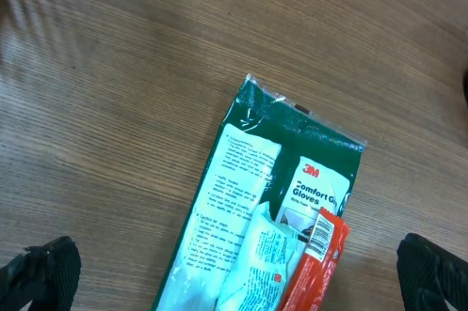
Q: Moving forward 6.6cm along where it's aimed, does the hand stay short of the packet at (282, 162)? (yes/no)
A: Yes
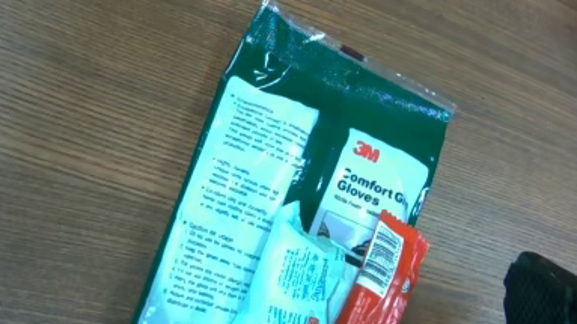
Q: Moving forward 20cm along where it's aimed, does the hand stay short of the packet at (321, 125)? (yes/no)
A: No
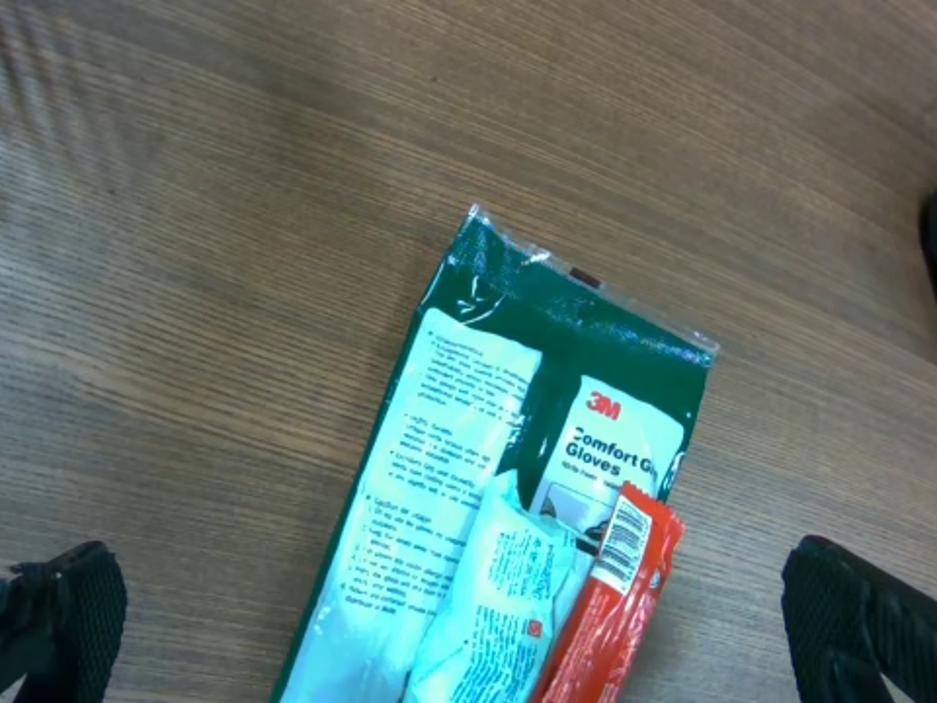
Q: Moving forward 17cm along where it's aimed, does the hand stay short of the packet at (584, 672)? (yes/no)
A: No
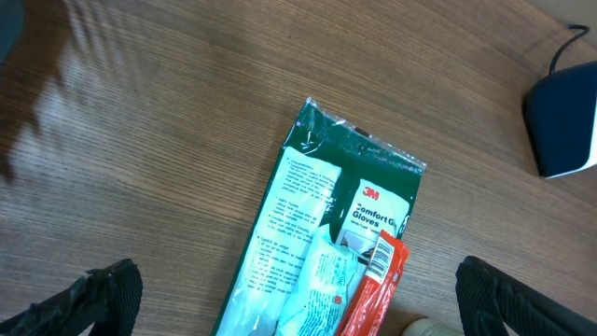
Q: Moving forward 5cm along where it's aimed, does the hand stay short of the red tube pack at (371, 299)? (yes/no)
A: Yes
